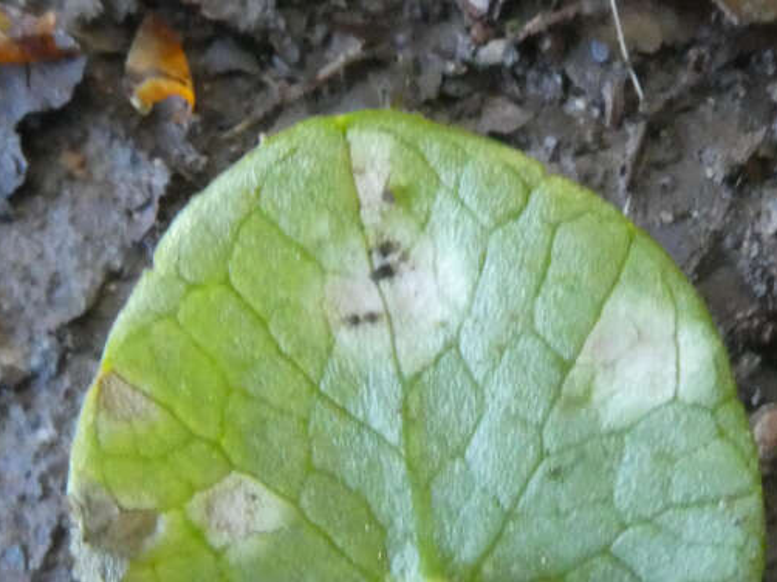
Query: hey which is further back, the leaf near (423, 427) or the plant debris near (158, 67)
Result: I think the plant debris.
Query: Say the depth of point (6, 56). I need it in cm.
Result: Around 10.1cm.
